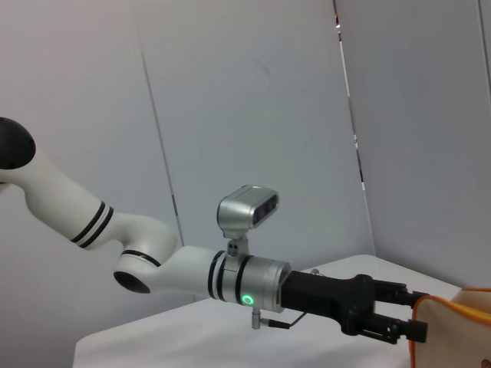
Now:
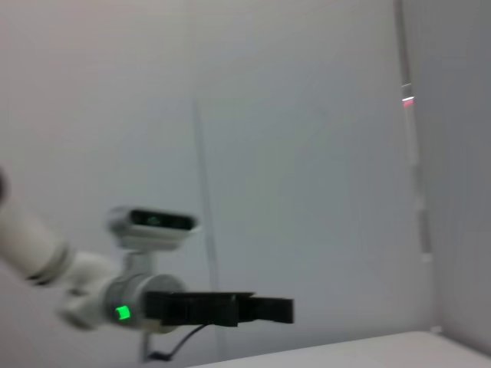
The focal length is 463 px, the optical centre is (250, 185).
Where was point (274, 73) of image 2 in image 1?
[217, 37]
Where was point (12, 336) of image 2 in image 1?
[12, 307]
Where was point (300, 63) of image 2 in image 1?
[240, 25]
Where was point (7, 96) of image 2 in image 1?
out of view
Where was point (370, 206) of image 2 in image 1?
[317, 151]
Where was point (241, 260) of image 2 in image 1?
[208, 213]
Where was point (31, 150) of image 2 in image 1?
out of view
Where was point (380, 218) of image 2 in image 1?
[327, 160]
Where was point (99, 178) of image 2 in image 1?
[67, 156]
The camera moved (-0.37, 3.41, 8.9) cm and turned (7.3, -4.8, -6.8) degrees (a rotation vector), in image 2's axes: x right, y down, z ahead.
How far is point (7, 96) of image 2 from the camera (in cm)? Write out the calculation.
Same point in image 1: out of view, so can't triangulate
Estimated depth ≈ 76.3 cm
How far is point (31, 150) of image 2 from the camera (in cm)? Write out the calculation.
Same point in image 1: out of view, so can't triangulate
Estimated depth ≈ 76.5 cm
